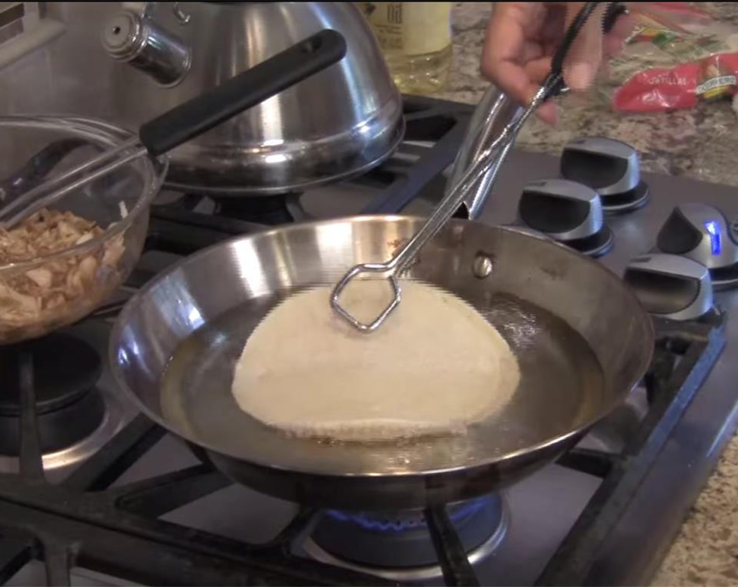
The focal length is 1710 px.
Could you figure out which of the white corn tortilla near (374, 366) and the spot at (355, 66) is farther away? spot at (355, 66)
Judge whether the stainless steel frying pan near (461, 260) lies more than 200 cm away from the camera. No.
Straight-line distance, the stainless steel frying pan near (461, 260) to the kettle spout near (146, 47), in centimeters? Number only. 26
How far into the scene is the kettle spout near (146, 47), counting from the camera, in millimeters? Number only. 1138
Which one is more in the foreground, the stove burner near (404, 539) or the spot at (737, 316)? stove burner near (404, 539)
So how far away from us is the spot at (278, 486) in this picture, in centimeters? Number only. 85
